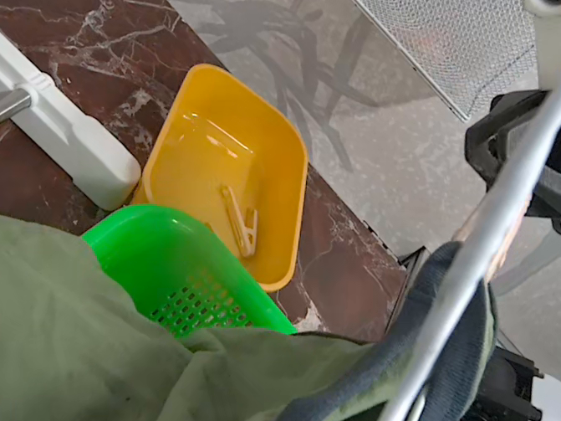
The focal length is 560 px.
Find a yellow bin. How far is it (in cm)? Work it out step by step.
Location: (229, 161)
Edges: (164, 126), (301, 218)
Size in pixels = √((301 - 164)² + (218 - 126)²) = 165 px
True size ≈ 17.7 cm
Depth = focal length × true size / size in pixels = 560 × 17.7 / 165 = 60.1 cm
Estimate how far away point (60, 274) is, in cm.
32.3
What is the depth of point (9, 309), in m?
0.284
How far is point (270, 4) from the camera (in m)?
0.788
